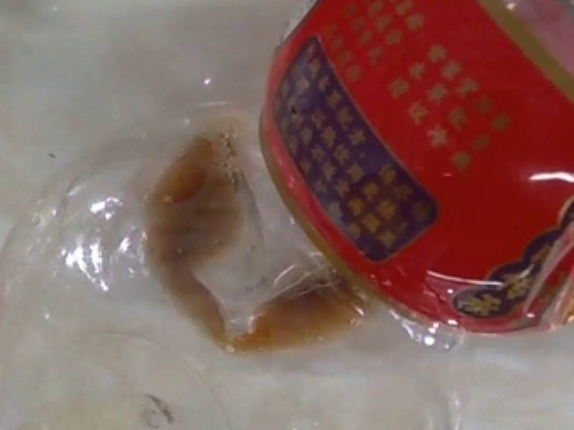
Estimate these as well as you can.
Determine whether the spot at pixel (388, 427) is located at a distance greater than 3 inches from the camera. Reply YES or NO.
YES

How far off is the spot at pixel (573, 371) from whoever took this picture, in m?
0.15 metres from the camera.

